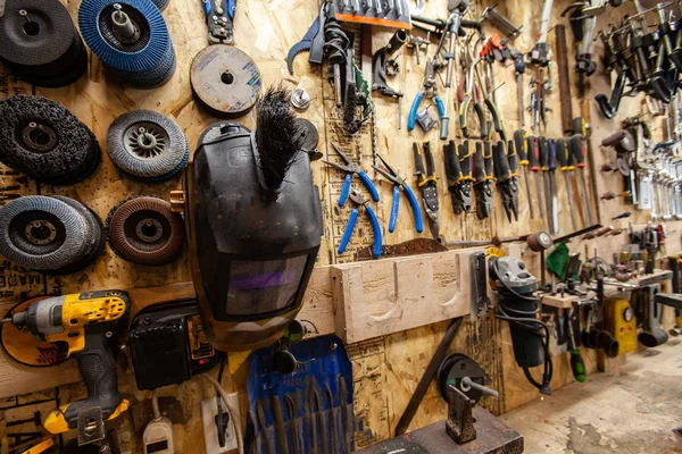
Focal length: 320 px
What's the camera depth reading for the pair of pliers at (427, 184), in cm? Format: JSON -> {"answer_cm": 74.4}
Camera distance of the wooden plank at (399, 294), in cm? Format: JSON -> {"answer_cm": 65.5}
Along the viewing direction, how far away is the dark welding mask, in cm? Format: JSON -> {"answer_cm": 38.7}
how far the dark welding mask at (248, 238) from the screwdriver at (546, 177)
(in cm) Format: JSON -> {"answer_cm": 88.5}
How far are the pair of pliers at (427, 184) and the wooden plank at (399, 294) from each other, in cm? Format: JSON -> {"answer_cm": 26.5}
